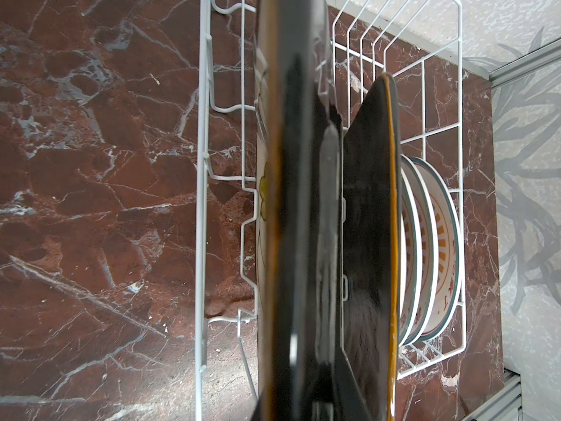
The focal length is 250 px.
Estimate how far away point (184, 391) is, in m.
0.27
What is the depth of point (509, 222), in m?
0.65
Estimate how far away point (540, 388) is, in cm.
61.0
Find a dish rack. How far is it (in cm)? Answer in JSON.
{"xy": [392, 17], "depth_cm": 44.5}
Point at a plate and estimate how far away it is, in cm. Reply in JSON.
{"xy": [443, 207], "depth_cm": 21.3}
